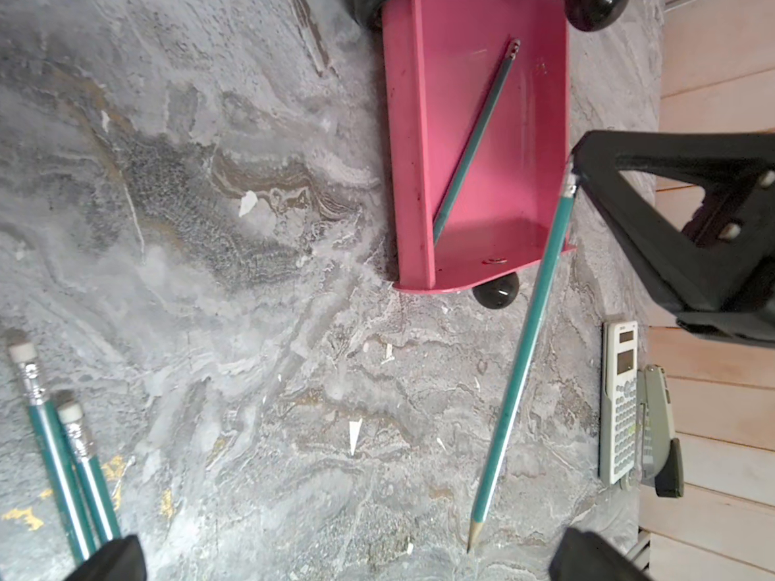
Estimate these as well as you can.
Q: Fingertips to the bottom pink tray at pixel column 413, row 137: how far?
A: 7.2 in.
